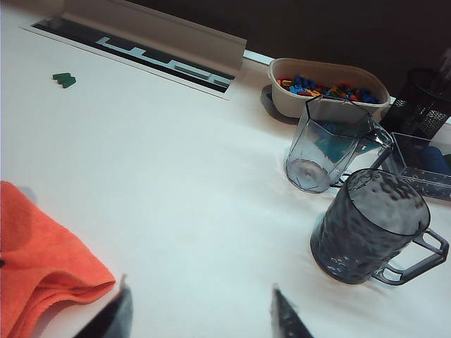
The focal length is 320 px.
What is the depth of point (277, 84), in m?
0.463
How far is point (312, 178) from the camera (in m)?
0.398
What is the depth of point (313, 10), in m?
0.523
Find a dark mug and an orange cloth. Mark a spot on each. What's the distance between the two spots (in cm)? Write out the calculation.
Dark mug: pixel (378, 214), depth ≈ 34.4 cm
Orange cloth: pixel (49, 267), depth ≈ 27.2 cm
Gap across the image ≈ 31.3 cm
Depth gap = 34.4 − 27.2 = 7.2 cm
Distance = √(gap across the image² + depth gap²) = √(31.3² + 7.2²) = 32.1 cm
